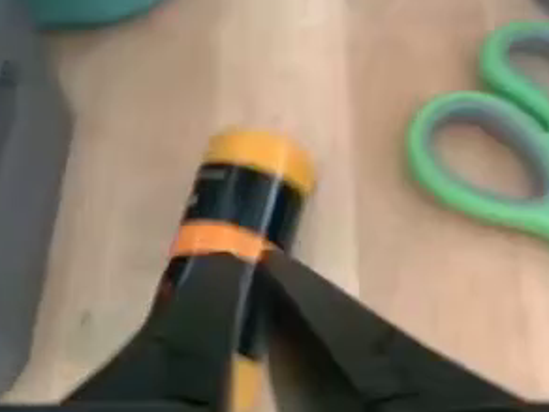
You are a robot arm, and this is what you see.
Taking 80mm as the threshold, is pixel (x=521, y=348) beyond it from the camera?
yep

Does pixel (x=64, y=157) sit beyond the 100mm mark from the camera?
yep

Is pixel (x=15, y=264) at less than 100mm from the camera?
nope

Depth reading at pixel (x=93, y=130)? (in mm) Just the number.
218

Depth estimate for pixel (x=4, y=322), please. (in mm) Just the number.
171

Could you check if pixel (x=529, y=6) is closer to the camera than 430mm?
yep

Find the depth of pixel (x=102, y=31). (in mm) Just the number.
232

